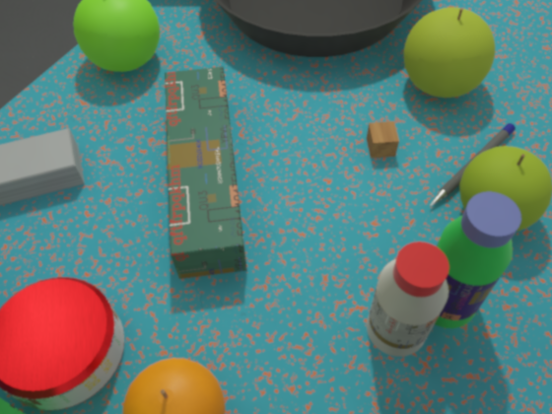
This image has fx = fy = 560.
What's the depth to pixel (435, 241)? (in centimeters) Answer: 44.1 cm
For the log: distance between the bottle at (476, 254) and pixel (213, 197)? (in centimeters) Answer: 19.3 cm
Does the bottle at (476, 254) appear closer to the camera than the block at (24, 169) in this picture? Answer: yes
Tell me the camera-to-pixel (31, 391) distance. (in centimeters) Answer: 34.7 cm
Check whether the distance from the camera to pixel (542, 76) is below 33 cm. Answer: no
